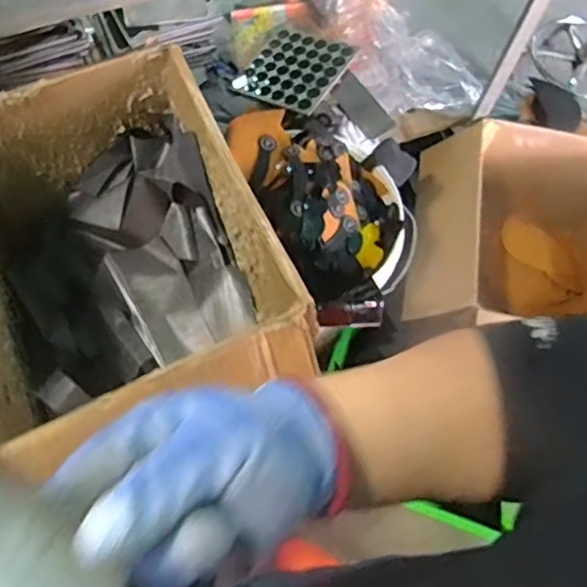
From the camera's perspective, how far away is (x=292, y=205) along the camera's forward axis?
3.024ft

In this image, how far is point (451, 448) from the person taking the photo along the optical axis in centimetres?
32.5

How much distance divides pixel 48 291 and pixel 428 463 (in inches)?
24.87

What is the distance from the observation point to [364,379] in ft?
1.059

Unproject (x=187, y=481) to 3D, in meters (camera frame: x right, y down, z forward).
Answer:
(-0.041, 0.071, 0.239)

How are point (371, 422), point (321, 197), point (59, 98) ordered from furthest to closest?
point (321, 197) > point (59, 98) > point (371, 422)

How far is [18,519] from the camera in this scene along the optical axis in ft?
0.721

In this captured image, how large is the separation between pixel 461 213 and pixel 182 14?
26.69 inches

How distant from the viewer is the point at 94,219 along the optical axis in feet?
2.591

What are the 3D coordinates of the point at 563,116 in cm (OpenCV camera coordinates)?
(58.6, -39.0, 127.7)

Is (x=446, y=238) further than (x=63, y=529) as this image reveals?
Yes

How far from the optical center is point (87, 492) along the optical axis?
0.240 metres

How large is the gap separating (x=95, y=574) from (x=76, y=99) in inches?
23.46

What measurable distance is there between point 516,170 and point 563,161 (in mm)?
97

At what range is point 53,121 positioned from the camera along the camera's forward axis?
68.0 centimetres

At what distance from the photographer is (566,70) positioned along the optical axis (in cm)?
147.8

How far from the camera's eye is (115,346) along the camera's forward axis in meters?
0.759

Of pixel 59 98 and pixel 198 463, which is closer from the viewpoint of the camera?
pixel 198 463

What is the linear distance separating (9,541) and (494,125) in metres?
1.167

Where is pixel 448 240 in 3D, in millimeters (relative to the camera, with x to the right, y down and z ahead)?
(302, -109, 1168)

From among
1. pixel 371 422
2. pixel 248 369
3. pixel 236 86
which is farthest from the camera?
pixel 236 86

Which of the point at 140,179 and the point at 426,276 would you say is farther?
the point at 426,276

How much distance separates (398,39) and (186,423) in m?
1.111
